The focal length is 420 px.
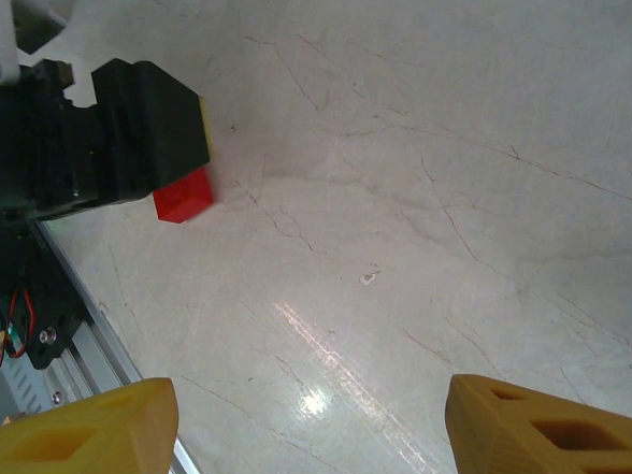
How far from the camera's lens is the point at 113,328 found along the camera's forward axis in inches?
12.33

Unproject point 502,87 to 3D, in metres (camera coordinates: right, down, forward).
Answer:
(0.090, -0.072, 0.206)

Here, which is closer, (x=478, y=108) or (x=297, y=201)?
(x=478, y=108)

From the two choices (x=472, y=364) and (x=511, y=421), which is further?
(x=472, y=364)

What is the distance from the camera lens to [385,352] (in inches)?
8.52

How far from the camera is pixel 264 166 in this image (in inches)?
10.45

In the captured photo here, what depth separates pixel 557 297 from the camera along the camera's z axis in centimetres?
18.5

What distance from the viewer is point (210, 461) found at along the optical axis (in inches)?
10.17

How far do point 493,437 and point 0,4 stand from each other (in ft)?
0.780

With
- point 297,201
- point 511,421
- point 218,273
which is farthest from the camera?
point 218,273

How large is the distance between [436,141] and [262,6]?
0.158m

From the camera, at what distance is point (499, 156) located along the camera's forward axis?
0.203m

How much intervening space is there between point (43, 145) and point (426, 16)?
0.199m

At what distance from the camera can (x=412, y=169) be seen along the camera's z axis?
0.222m

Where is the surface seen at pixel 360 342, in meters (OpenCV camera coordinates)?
(0.023, 0.056, 0.223)

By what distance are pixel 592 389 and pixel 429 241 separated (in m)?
0.092

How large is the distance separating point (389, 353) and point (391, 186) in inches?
3.41

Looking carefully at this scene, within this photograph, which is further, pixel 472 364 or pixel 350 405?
pixel 350 405

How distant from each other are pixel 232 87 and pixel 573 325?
24.1cm

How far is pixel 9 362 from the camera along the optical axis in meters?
0.370

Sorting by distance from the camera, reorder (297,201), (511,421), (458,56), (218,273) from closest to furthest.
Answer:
(511,421) → (458,56) → (297,201) → (218,273)

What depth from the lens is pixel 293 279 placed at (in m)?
0.246

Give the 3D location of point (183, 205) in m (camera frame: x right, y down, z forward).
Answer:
(-0.083, -0.020, 0.263)
